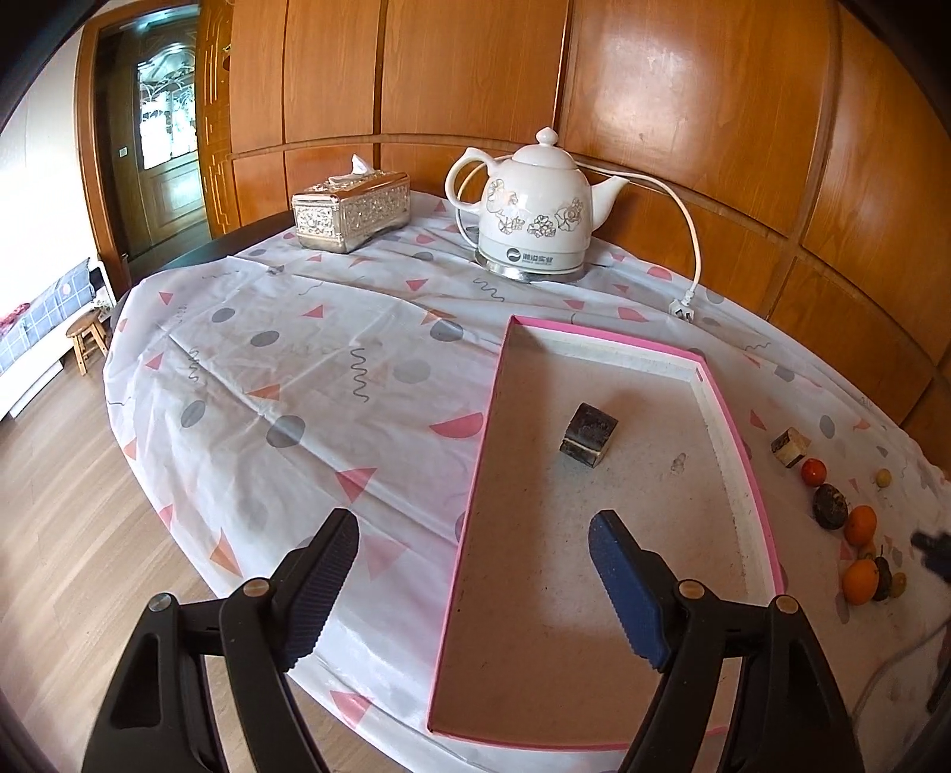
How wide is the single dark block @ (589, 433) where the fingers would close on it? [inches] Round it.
About 1 in across.
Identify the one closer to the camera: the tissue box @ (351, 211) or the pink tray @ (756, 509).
The pink tray, it seems.
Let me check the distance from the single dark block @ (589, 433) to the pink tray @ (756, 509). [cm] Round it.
Approximately 13 cm.
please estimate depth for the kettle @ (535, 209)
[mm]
I'd estimate 365 mm.
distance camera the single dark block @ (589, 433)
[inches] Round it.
8 in, roughly.
